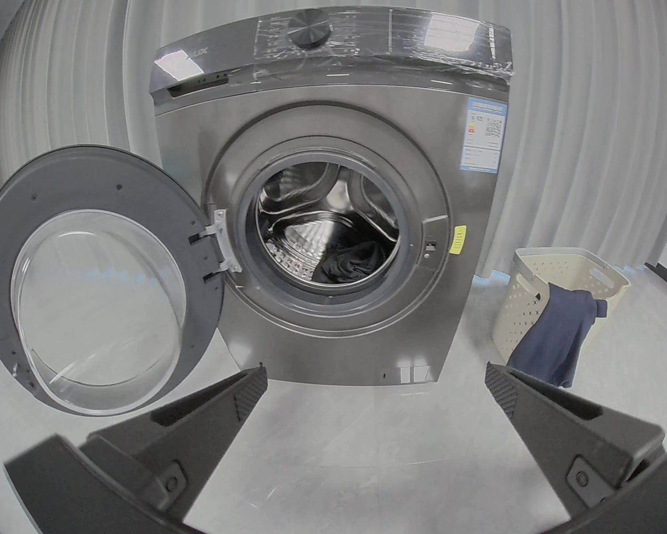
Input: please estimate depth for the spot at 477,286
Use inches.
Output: 38.8 inches
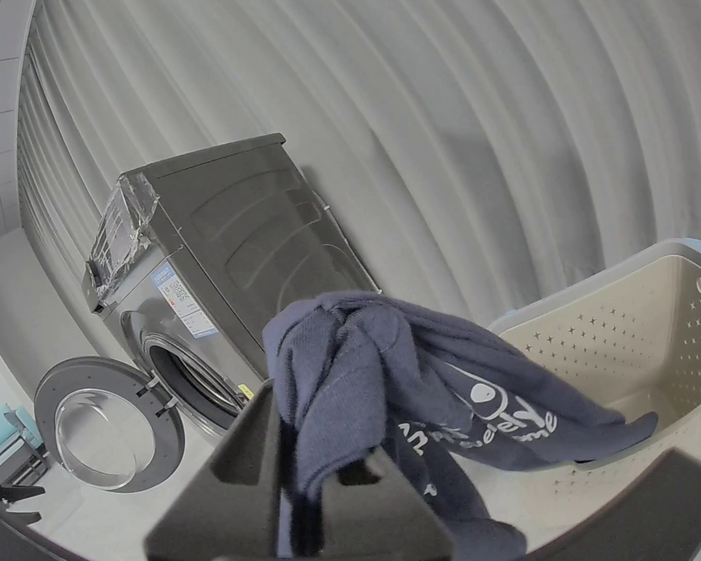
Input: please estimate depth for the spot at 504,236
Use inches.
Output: 28.4 inches
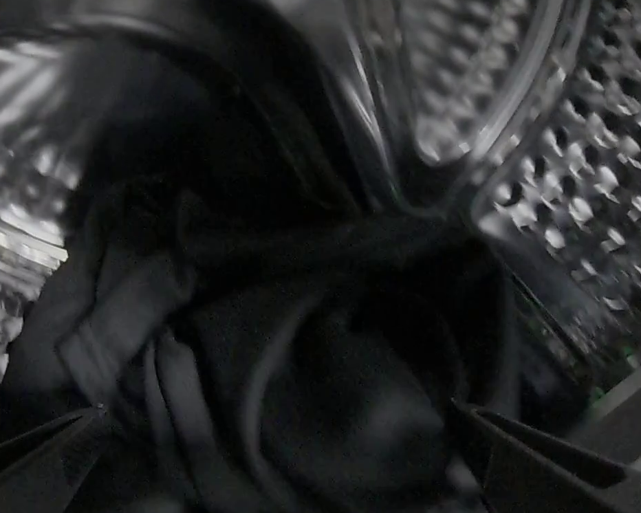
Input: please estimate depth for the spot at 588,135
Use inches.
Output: 8.6 inches
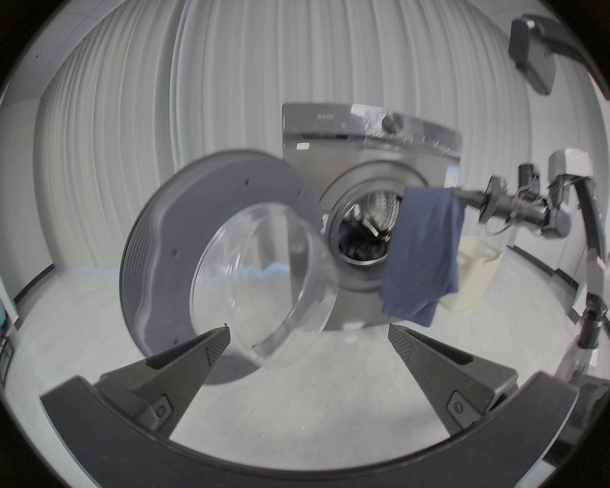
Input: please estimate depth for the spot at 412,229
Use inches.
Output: 14.2 inches
